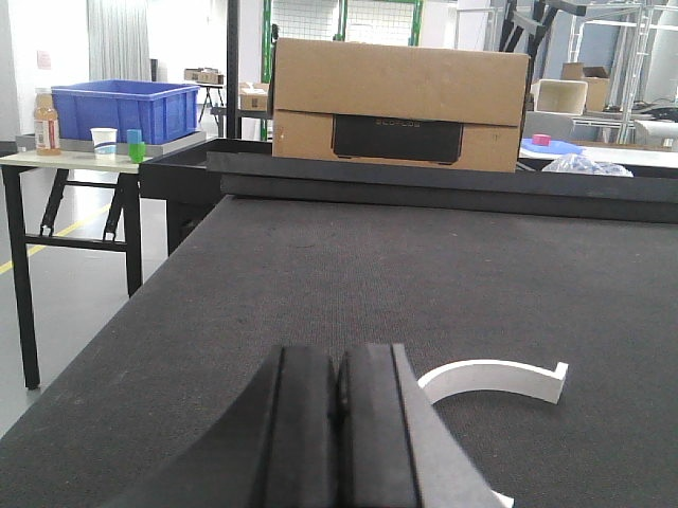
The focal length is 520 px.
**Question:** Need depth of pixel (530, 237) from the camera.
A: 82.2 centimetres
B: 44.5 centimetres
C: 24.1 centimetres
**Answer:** A

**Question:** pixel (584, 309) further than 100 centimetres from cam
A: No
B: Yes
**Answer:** A

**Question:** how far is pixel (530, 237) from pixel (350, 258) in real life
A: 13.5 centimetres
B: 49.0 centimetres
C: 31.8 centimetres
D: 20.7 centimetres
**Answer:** C

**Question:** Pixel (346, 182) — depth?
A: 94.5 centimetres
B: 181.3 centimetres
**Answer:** A

